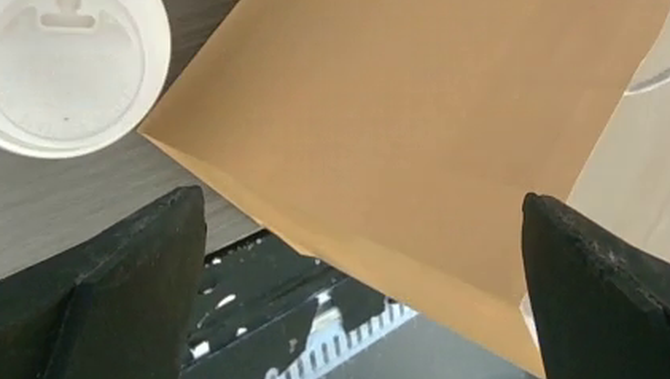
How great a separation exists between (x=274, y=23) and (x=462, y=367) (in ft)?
1.287

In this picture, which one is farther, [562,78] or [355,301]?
[355,301]

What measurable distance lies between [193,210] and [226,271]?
316 mm

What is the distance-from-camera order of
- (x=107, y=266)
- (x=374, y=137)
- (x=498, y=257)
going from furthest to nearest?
(x=374, y=137) > (x=498, y=257) > (x=107, y=266)

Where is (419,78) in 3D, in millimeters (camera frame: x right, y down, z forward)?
(34, -44, 269)

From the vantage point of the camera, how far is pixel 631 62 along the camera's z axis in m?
0.210

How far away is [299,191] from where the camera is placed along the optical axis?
0.279m

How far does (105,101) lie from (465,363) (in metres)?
0.455

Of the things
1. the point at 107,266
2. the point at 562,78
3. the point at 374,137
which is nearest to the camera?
the point at 107,266

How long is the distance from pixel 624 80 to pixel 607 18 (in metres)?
0.029

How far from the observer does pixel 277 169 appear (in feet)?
0.971

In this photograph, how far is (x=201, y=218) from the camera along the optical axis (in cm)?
15.2

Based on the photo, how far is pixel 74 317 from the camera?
0.089 m

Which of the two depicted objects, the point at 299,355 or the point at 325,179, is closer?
the point at 325,179

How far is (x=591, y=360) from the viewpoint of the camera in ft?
0.342

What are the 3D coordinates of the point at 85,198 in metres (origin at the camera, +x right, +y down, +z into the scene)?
(-0.136, 0.004, 0.385)

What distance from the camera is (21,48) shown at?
253 millimetres

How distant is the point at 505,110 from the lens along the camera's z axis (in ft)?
0.762

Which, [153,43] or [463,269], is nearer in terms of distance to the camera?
[463,269]

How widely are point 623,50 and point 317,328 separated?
1.134 feet

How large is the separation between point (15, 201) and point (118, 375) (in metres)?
0.291

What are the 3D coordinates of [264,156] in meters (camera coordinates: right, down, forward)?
(-0.030, -0.015, 0.306)

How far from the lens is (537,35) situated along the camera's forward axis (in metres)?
0.241
